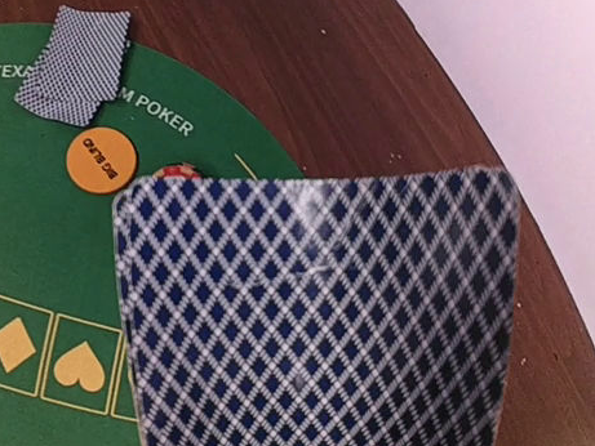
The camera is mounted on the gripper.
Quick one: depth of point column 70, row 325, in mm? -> 242 mm
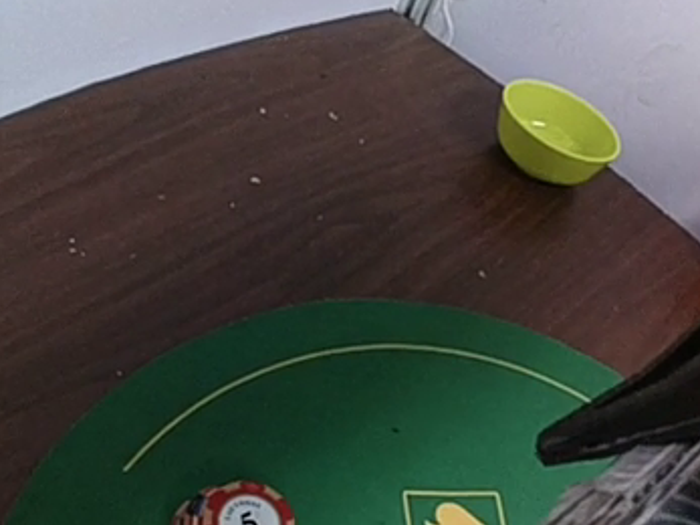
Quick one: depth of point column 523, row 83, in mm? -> 582 mm
